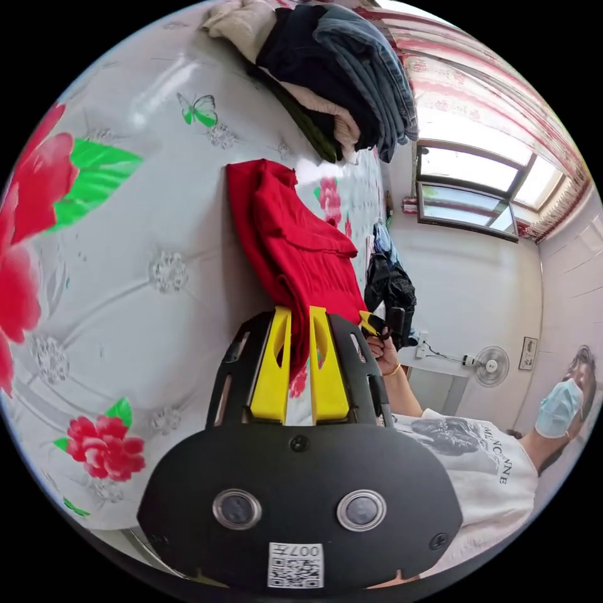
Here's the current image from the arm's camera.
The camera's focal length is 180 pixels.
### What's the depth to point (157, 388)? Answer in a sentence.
The estimated depth of point (157, 388) from the camera is 11.6 centimeters.

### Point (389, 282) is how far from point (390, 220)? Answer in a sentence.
As the crow flies, point (390, 220) to point (389, 282) is 165.4 centimeters.

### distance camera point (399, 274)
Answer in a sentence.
The distance between the lens and point (399, 274) is 112.8 centimeters.

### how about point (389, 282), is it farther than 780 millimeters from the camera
yes

